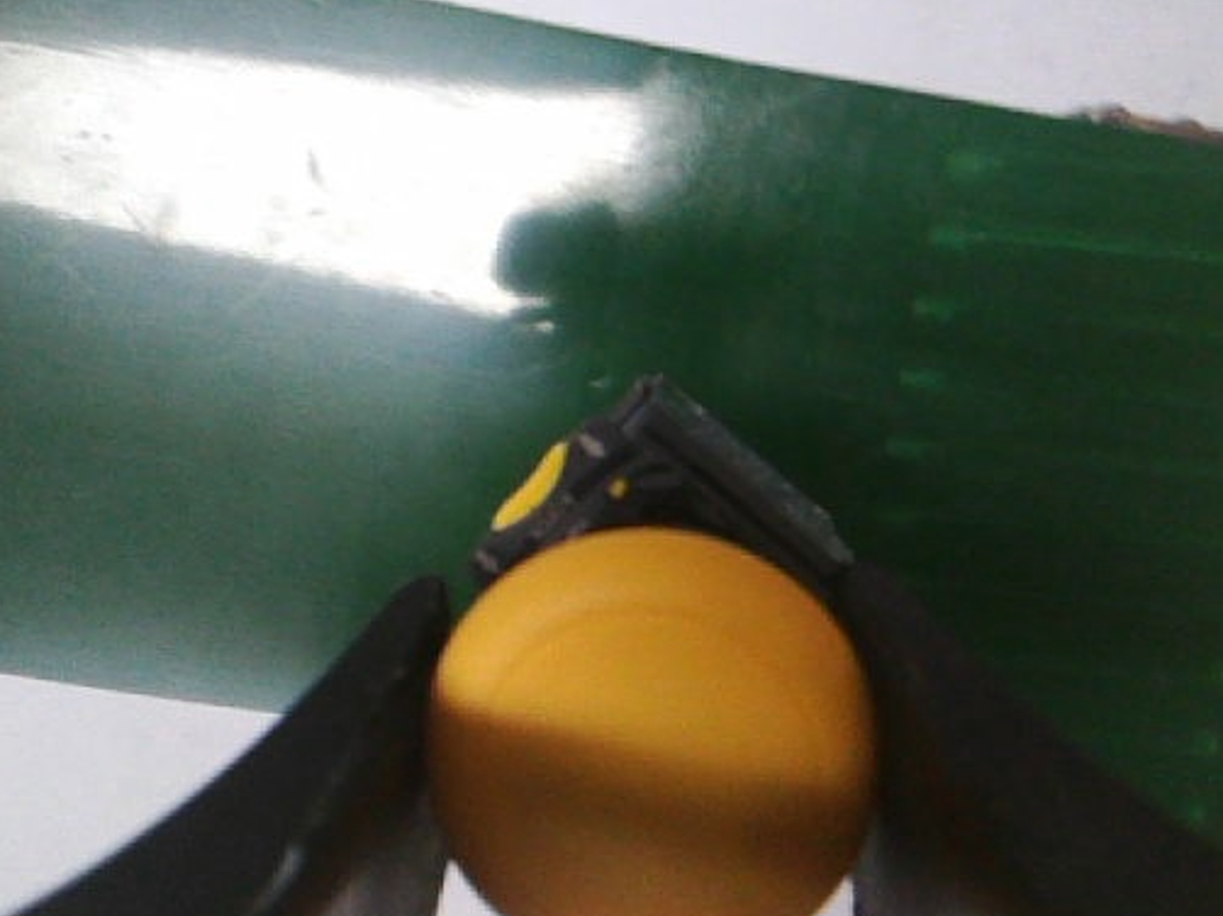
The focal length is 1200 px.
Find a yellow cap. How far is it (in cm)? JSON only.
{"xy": [656, 734], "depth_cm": 9.1}
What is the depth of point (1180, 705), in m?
0.252
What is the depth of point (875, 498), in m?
0.246
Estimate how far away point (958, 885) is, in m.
0.077
